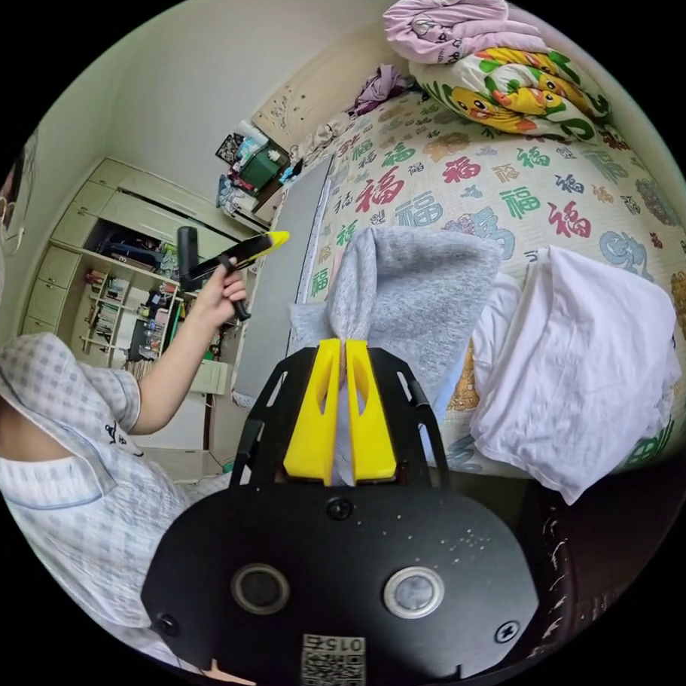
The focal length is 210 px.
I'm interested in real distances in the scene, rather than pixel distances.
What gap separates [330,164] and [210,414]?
4.002 m

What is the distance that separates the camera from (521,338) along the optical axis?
341 mm

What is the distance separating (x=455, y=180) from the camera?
0.594 metres

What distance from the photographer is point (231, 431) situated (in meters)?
2.545

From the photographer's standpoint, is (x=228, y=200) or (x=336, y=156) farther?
(x=228, y=200)

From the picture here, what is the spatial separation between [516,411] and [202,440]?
14.605ft

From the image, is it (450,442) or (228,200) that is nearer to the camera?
(450,442)

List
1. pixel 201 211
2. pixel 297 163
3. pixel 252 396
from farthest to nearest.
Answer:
pixel 201 211, pixel 297 163, pixel 252 396

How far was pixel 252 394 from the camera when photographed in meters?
1.026

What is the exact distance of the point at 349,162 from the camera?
1.126 metres

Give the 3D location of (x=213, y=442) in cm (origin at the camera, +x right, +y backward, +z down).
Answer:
(-221.8, -301.3, 168.0)

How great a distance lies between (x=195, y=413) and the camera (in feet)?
10.164

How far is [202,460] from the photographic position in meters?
2.906

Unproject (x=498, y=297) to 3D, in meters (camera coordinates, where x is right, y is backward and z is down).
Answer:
(0.390, -0.446, -0.115)

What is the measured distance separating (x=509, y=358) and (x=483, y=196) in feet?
1.823

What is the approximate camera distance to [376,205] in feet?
2.729

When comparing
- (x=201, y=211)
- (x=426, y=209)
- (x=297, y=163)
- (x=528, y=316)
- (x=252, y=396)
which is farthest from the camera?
(x=201, y=211)

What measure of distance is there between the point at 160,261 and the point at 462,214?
12.328 ft

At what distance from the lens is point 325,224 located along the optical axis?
1.056 meters

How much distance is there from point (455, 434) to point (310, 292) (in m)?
0.796

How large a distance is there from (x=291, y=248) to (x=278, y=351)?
0.669 m

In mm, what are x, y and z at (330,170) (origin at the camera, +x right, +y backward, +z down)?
(-96, -1260, -1253)

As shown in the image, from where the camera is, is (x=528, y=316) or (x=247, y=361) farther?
(x=247, y=361)
